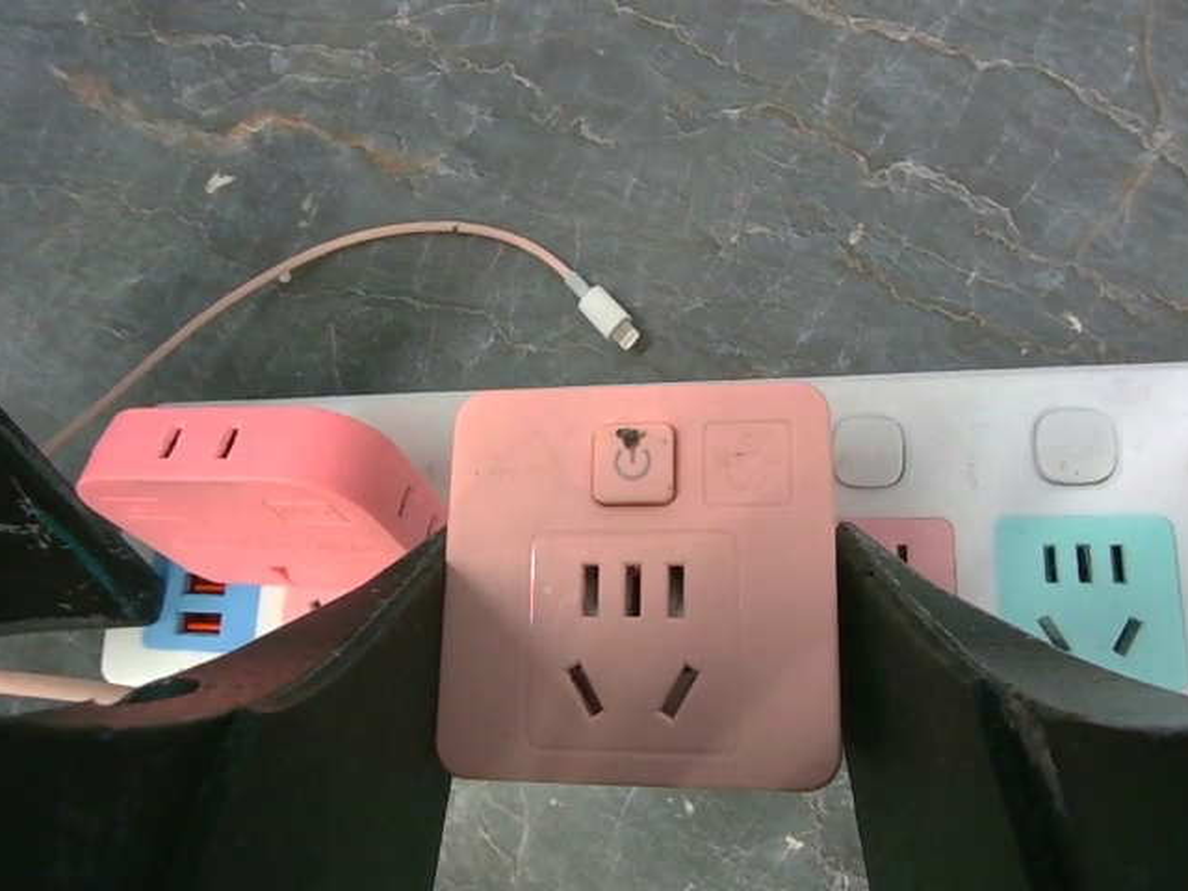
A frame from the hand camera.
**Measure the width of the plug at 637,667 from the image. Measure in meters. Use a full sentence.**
A gripper closing on the plug at 637,667 needs an opening of about 0.058 m.

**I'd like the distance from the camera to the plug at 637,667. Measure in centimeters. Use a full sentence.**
The plug at 637,667 appears at a camera distance of 11.3 cm.

